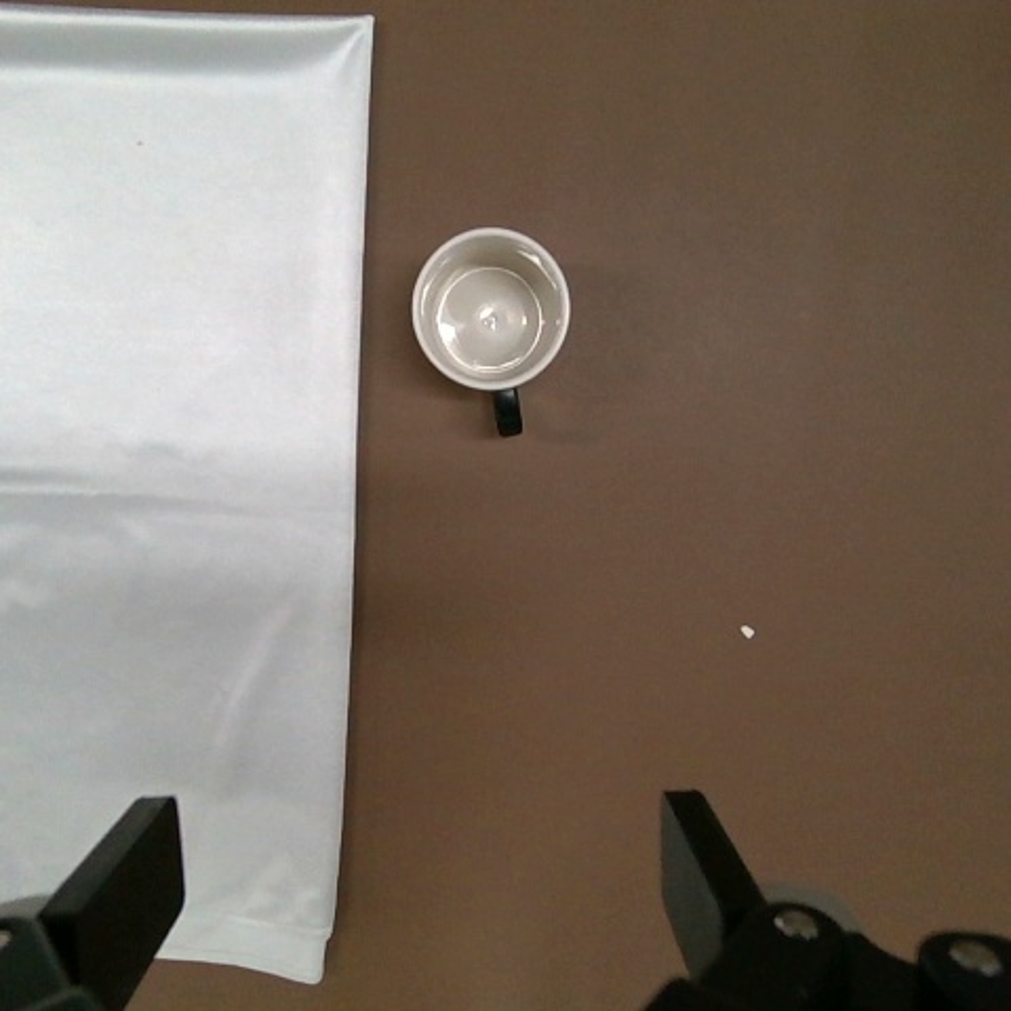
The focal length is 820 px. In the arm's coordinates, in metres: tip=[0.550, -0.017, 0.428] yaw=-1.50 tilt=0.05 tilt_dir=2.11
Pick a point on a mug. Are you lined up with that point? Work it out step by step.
Mug: at (493, 295)
Spot straight below the gripper: (480, 510)
Offset right in the picture ≈ 0.011 m
Offset up in the picture ≈ 0.151 m
Picture right, in the arm's axes = (cos(yaw), sin(yaw)) = (cos(-1.50), sin(-1.50)) = (0.071, -0.997)
Picture up, in the arm's axes = (-sin(yaw), cos(yaw)) = (0.997, 0.071)
Move = offset right · picture right + offset up · picture up = 0.011 · (0.071, -0.997) + 0.151 · (0.997, 0.071) = (0.151, 0.000) m
New position = tip + move = (0.550, -0.017) + (0.151, 0.000) = (0.701, -0.017) m
Distance to move = √(0.151² + 0.000²) = 0.151 m
Lined up (within 0.02 m)? 0.151 ≥ 0.02, so no
